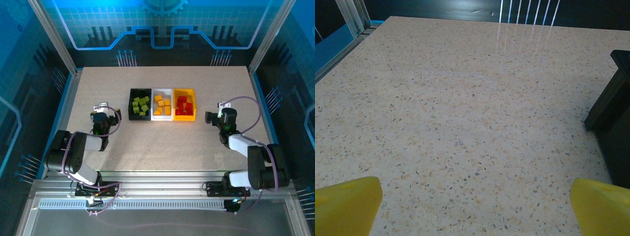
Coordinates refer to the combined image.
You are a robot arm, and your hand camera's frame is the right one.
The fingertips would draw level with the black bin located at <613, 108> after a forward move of 4 inches.
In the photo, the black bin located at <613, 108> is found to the right of the gripper.
